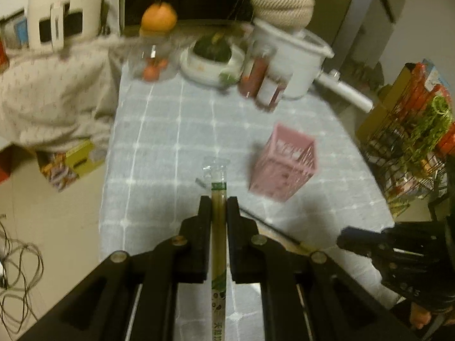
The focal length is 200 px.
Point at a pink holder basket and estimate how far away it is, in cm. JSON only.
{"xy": [282, 168], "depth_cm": 25.1}
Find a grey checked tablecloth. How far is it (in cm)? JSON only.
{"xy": [169, 132], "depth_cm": 35.6}
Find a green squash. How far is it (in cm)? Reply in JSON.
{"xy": [211, 55], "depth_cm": 42.6}
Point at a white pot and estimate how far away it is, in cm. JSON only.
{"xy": [290, 59], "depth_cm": 40.8}
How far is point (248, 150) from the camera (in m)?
0.370
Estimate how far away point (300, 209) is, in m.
0.309
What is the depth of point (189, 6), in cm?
42.6
